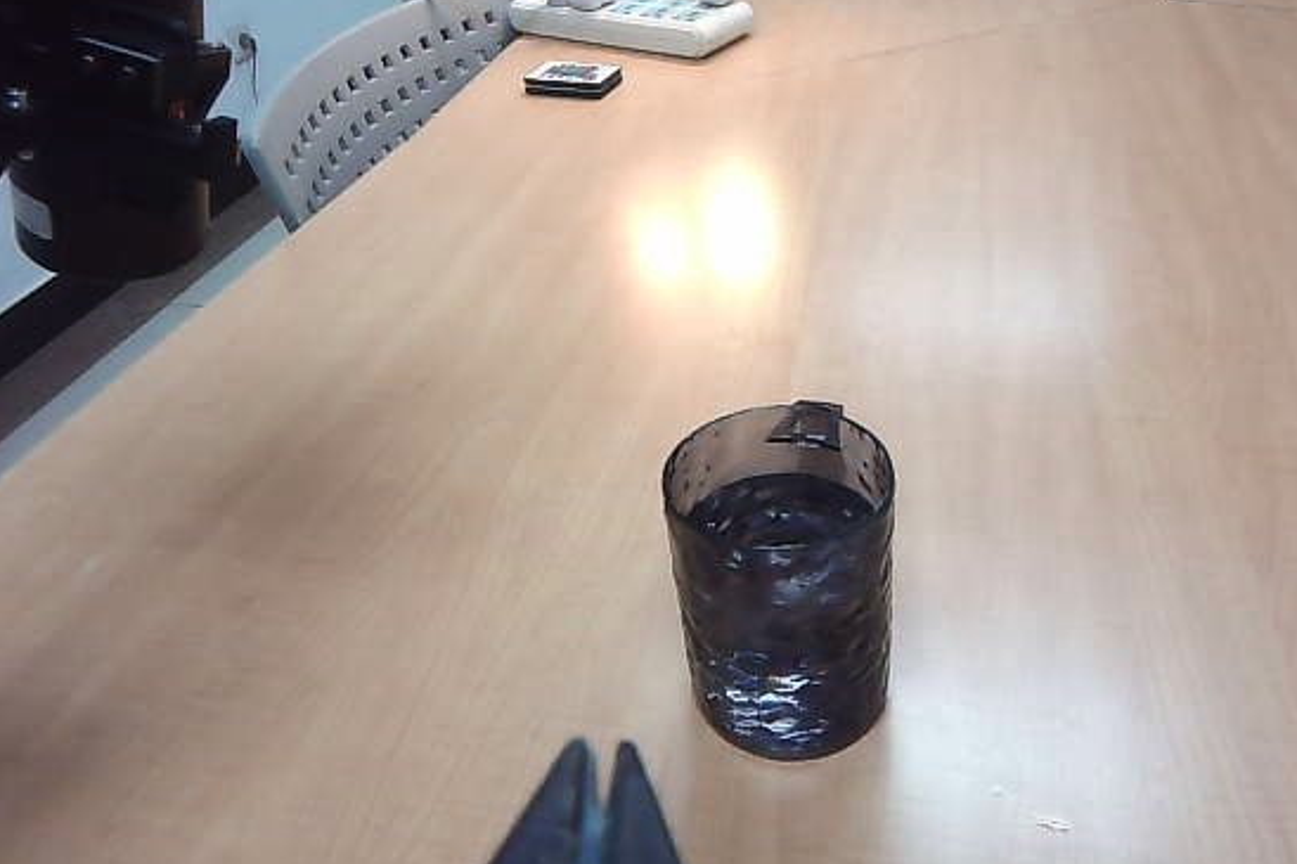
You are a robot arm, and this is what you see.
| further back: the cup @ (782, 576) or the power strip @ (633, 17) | the power strip |
